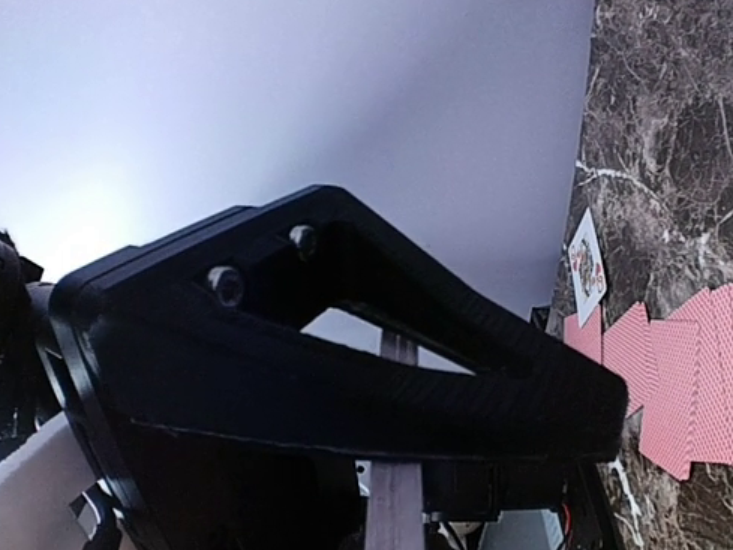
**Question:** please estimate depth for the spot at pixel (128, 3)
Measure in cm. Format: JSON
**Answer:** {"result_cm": 44.6}

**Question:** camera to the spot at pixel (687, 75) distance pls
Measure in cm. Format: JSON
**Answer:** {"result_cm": 24.5}

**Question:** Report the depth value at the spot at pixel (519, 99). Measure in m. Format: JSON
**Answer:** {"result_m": 0.468}

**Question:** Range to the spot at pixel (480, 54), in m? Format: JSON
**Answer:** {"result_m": 0.451}

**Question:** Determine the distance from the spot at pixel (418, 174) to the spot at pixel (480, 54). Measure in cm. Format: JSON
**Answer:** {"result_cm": 13.8}

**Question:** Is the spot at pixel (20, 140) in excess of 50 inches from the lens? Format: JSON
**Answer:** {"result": false}

